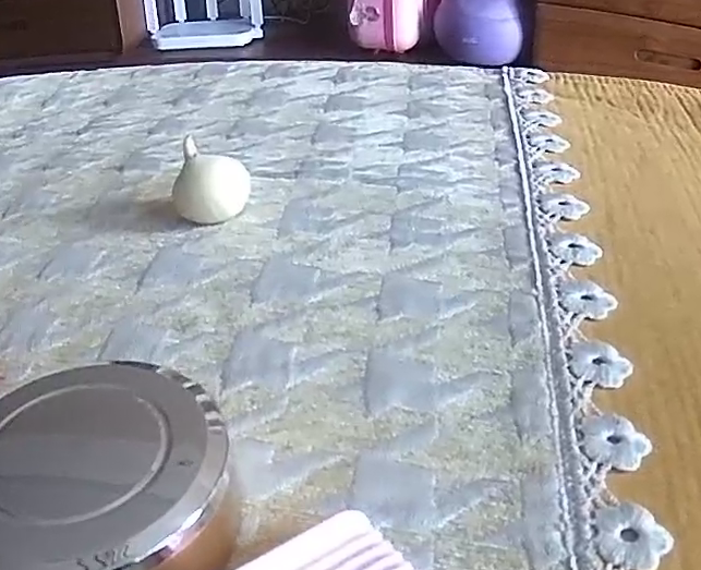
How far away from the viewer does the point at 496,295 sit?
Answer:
0.28 m
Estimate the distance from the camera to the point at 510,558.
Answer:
0.18 m
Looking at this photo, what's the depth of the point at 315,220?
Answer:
0.32 m
